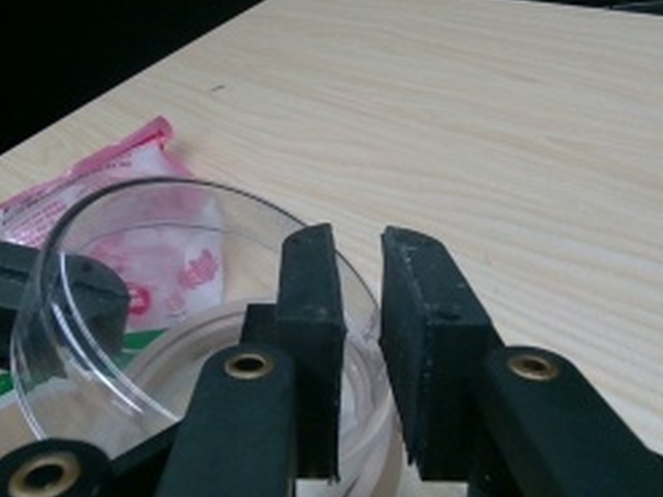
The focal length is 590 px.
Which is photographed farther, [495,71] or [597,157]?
[495,71]

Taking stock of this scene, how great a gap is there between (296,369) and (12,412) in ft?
0.86

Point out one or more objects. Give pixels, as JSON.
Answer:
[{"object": "lid", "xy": [130, 253]}]

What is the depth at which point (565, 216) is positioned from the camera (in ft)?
0.98

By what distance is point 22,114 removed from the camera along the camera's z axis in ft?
3.54

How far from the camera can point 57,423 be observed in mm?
94

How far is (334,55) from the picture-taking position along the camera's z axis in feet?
1.60

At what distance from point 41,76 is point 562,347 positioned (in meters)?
1.13

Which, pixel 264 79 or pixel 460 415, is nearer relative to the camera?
pixel 460 415

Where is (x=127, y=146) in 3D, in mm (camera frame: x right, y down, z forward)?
(-142, -71, 399)

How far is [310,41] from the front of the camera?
1.693 feet

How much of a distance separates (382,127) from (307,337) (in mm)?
335

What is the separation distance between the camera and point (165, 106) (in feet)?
1.58

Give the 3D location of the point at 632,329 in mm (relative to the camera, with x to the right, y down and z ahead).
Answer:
(124, 33, 247)

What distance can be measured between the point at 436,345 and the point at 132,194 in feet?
0.24

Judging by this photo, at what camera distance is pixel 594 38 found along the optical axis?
16.58 inches

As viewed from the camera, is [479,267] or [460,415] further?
[479,267]

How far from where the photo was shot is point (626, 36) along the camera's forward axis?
414 mm
